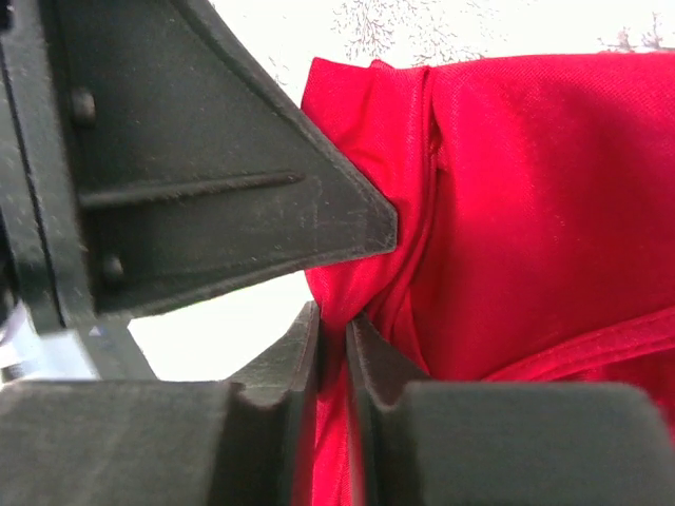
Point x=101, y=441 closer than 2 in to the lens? Yes
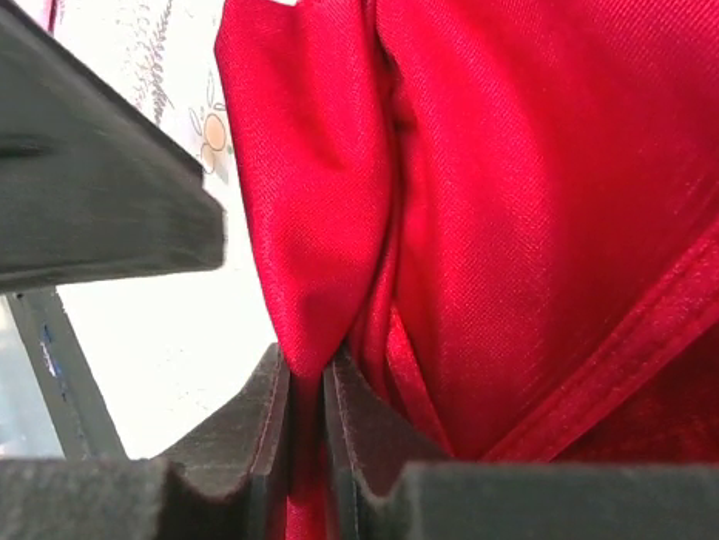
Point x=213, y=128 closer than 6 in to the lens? No
